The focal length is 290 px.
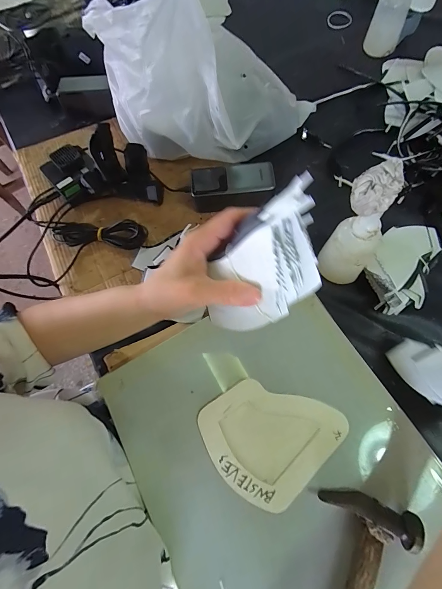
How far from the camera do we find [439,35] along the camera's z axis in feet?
1.958

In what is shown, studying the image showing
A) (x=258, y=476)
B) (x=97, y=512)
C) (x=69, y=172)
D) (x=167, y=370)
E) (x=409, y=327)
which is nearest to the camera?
(x=97, y=512)

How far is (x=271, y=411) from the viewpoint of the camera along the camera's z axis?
0.339 metres

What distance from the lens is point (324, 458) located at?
32.1 centimetres

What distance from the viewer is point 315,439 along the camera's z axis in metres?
0.326

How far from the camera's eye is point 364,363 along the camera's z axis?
0.351m

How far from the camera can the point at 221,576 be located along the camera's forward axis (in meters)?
0.300

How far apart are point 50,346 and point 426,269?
0.475 meters

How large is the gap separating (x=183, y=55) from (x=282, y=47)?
40.7cm

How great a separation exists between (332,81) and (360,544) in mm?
784

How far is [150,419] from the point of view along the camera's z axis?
0.343 meters

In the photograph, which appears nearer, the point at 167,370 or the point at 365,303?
the point at 167,370

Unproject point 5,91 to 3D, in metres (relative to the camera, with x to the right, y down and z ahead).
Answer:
(-0.460, -0.436, 0.600)

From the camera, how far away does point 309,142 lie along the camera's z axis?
1.702ft

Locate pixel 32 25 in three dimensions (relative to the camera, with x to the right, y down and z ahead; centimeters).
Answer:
(-38.2, -54.7, 55.7)

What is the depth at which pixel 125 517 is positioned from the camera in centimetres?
25.2

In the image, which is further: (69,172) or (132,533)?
(69,172)

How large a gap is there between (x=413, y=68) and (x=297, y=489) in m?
0.760

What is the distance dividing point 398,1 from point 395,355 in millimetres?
651

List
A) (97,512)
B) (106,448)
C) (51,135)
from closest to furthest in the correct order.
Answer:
(97,512) → (106,448) → (51,135)

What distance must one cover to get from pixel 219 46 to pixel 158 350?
46.5 centimetres

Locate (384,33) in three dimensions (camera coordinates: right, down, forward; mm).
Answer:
(330, -528, 542)

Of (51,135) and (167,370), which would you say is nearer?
(167,370)
